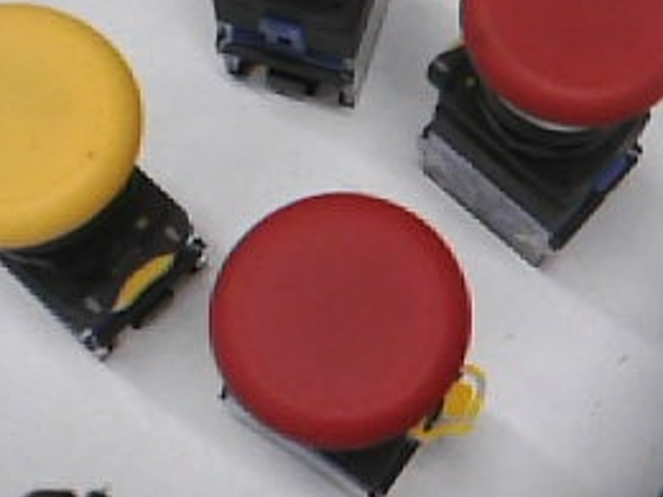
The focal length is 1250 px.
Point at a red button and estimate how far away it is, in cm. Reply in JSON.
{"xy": [340, 314], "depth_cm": 18.1}
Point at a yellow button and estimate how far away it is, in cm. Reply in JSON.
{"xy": [6, 123], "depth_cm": 18.4}
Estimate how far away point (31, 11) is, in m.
0.19
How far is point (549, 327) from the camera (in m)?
0.26
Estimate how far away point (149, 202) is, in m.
0.22
